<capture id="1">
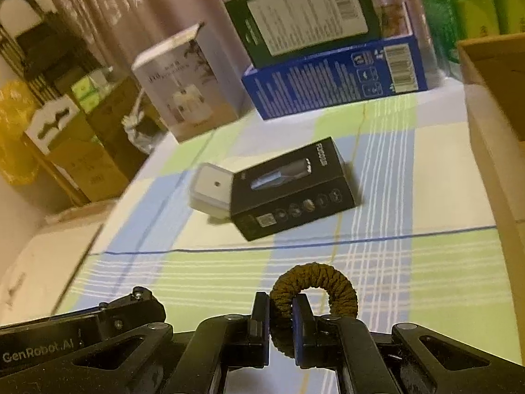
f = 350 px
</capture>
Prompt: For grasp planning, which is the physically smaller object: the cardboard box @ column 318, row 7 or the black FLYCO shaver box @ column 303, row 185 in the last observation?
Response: the black FLYCO shaver box

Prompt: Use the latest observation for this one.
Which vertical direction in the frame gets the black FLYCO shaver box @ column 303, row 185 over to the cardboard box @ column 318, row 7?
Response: up

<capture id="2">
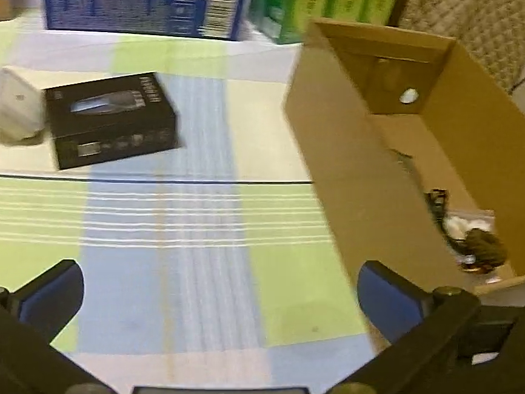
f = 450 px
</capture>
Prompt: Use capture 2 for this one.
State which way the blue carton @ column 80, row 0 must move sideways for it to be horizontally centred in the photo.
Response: right

